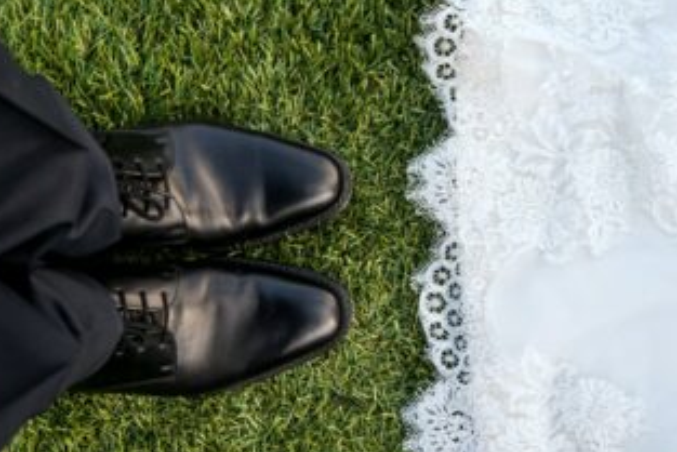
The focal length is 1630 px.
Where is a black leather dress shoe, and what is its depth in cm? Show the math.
Position in the image: (217, 327)
Endpoints: (74, 388), (349, 301)
Apparent span = sqrt((349 - 74)^2 + (388 - 301)^2) = 288 px
True span: about 21.0 cm
Distance from the camera = focal length * true span / apparent span = 1630 * 21.0 / 288 = 118.9 cm
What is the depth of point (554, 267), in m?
1.117
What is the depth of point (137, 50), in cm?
120.1
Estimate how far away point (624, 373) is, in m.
1.095
